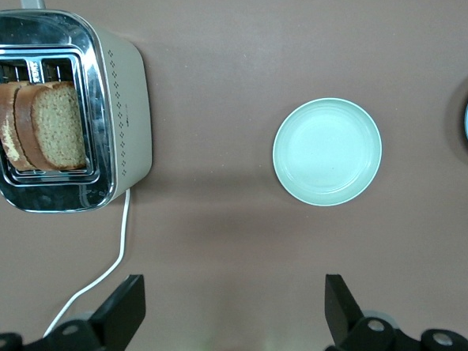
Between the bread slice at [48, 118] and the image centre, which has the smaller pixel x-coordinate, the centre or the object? The object.
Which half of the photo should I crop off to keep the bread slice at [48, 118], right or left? Right.
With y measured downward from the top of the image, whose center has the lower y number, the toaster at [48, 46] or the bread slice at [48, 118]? The toaster.
